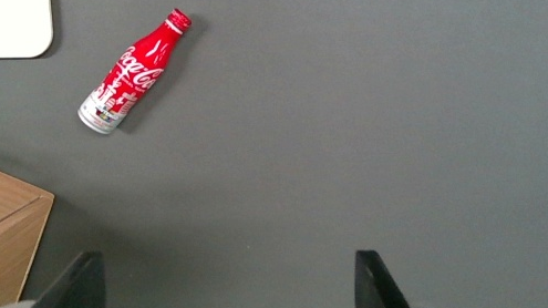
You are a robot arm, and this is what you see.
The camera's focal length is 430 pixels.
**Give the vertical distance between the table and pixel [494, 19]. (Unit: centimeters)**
0.0

